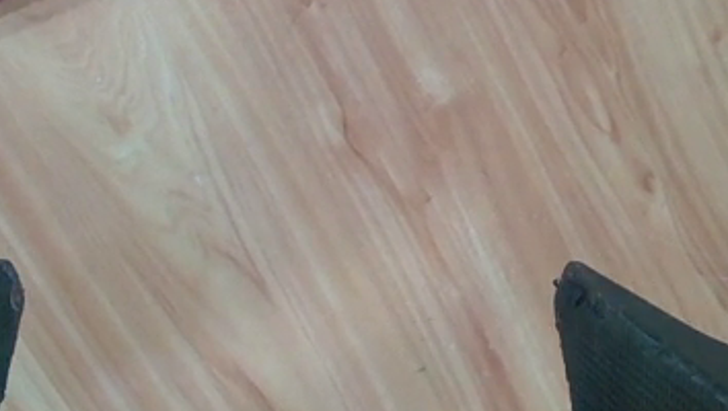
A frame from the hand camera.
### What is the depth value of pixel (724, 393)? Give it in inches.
Roughly 3.6 inches.

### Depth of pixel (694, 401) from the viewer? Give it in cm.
9.7 centimeters.

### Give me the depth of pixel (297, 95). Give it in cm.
Around 34.7 centimeters.

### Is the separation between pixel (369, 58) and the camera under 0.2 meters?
no

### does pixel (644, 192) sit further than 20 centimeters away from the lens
yes

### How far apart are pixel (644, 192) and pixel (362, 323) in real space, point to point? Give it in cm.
Best guess: 15.1 centimeters.

